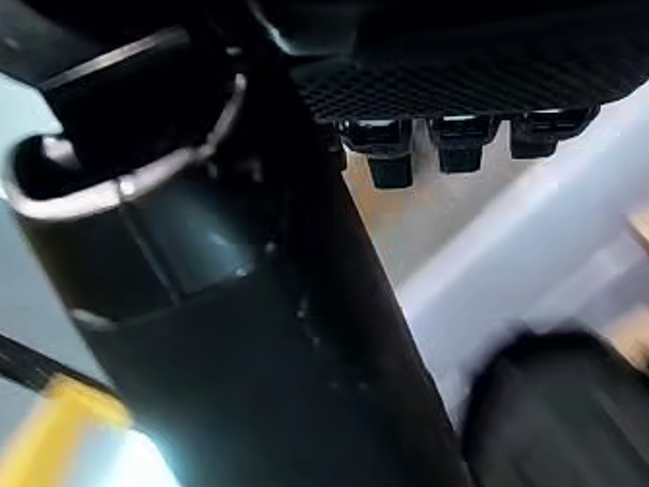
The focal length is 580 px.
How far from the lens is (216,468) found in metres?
0.07

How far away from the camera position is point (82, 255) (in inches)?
2.33

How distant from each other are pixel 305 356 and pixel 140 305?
1.7cm

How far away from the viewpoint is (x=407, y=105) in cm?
7.3

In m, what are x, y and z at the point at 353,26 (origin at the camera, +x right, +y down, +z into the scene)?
(0.003, -0.020, 0.058)

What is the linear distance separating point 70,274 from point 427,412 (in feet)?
0.14

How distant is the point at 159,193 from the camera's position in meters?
0.06

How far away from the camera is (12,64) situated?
58mm

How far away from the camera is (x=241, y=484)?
6.8 cm

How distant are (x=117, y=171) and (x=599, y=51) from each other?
0.05 meters

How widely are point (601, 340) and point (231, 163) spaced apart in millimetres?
353

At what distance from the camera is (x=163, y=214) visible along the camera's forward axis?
0.186 ft

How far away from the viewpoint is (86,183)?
0.193 ft

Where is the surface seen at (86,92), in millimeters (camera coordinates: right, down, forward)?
(-21, -13, 57)

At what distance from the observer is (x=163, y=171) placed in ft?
0.18

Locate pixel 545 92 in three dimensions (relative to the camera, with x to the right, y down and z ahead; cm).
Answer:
(2.5, -1.7, 6.8)

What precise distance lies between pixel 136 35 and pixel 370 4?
0.067 feet
